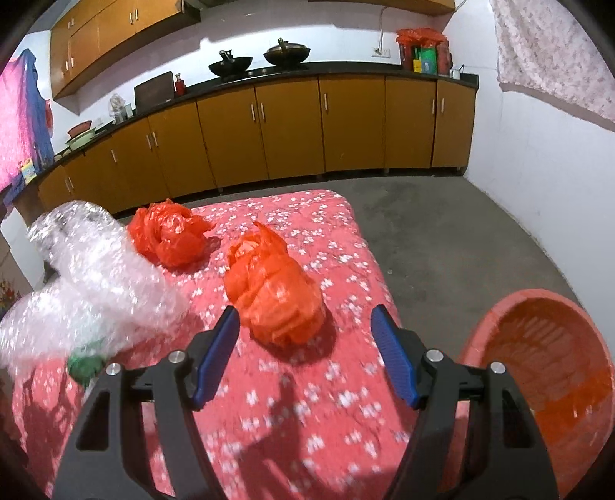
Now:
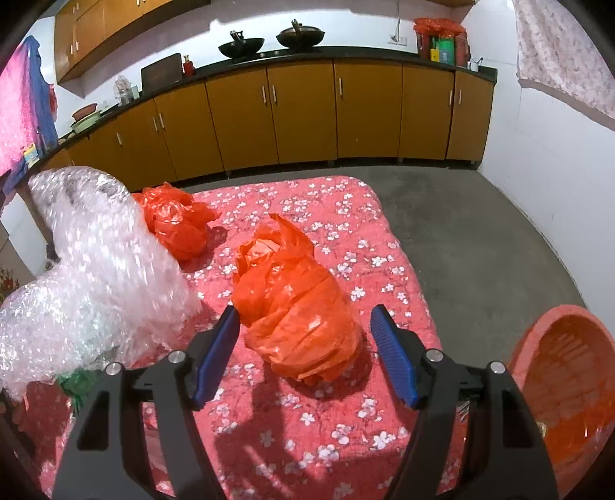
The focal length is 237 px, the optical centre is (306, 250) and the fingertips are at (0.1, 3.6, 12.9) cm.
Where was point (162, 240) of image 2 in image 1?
[167, 247]
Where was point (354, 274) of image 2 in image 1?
[324, 269]
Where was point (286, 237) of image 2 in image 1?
[264, 238]
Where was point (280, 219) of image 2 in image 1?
[260, 225]
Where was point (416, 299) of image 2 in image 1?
[376, 286]
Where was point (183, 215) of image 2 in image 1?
[184, 226]
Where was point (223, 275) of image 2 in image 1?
[218, 274]
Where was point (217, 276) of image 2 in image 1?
[213, 275]
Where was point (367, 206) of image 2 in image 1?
[339, 214]
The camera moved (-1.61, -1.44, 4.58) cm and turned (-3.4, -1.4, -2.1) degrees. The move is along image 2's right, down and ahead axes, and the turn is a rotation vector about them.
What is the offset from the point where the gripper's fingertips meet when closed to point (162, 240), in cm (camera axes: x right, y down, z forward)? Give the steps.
Match in image 1: (167, 247)
Lens distortion: too large to triangulate
Depth by eye ~ 19.0 cm
Right of the camera ~ -13.4 cm
Down from the camera ~ -1.0 cm
Offset = (right, down, depth) - fingertips = (-13.4, -1.0, 19.0) - (0.1, 3.6, 12.9) = (-13.5, -4.6, 6.1) cm
Would closing now pinch that exact spot? no
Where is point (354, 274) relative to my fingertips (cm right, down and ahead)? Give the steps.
Match in image 1: (324, 269)
Lens distortion: small
Corrected for the turn = (324, 269) rotated by (3.4, 1.4, 2.1) degrees = (329, 256)
Disparity in x = 329 - 354 = -25 px
Pixels from centre = 329 - 306 = 23 px
Depth = (focal length * move right - pixels from centre * move ahead) / disparity = (237 * (-1.61) - 23 * 4.58) / (-25) = (-381.57 - 105.34) / (-25) = -486.91 / (-25) = 19.5 cm
Right of the camera = (x - centre x) * depth / focal length = (354 - 306) * 19.5 / 237 = 3.9 cm
Down from the camera = (y - centre y) * depth / focal length = (274 - 250) * 19.5 / 237 = 2.0 cm
Offset = (right, down, depth) - fingertips = (3.9, 2.0, 19.5) - (0.1, 3.6, 12.9) = (3.8, -1.6, 6.6) cm
Would closing now pinch that exact spot? no
